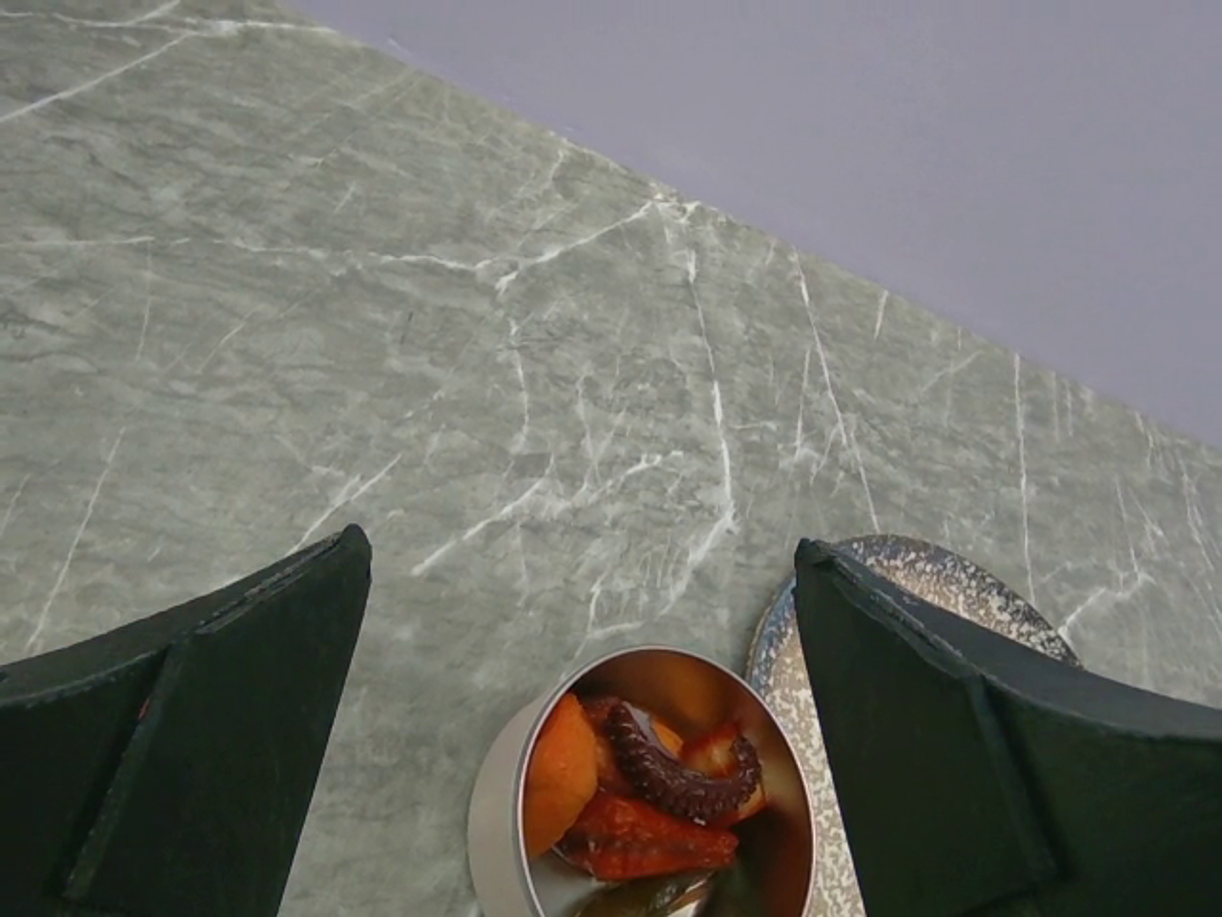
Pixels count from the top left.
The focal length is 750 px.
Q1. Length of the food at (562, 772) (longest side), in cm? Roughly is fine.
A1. 4cm.

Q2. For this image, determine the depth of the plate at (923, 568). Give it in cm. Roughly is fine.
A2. 44cm.

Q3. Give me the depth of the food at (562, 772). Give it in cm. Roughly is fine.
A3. 24cm.

